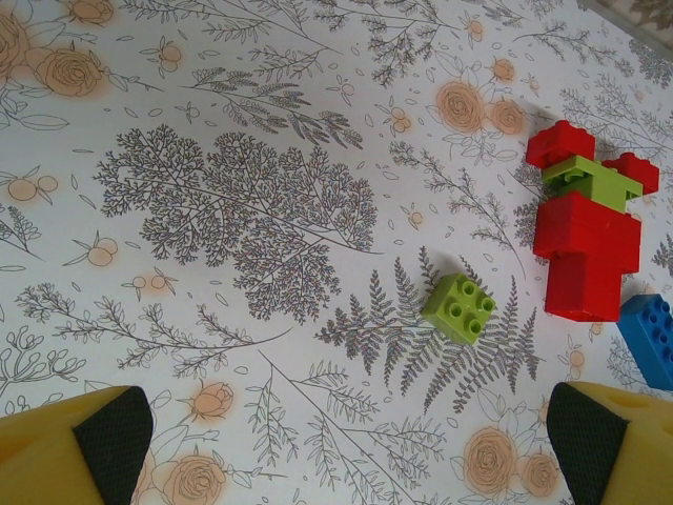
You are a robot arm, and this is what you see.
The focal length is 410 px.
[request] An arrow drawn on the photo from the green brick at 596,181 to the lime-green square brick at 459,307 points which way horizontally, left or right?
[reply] left
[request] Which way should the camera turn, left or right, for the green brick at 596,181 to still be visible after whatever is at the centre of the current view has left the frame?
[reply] right
